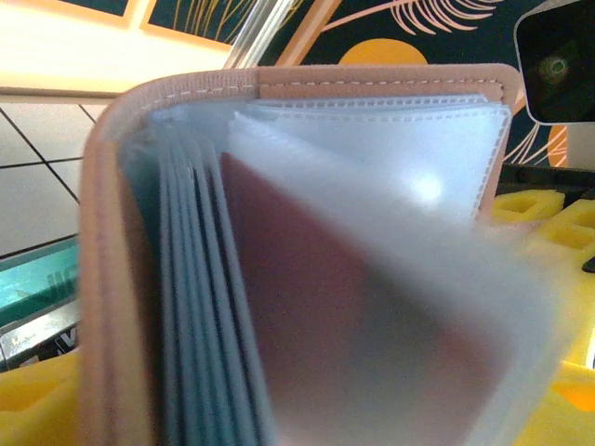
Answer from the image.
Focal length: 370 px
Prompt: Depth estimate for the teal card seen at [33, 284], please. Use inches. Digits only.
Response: 9.7

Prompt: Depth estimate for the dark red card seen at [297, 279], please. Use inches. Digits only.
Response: 2.9

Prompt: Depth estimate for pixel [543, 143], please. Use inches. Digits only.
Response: 22.4

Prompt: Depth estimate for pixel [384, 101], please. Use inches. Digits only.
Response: 3.8

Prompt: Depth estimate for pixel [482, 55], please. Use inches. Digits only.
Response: 22.7

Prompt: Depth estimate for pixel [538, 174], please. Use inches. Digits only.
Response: 5.8

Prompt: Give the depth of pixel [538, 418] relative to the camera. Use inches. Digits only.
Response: 2.4

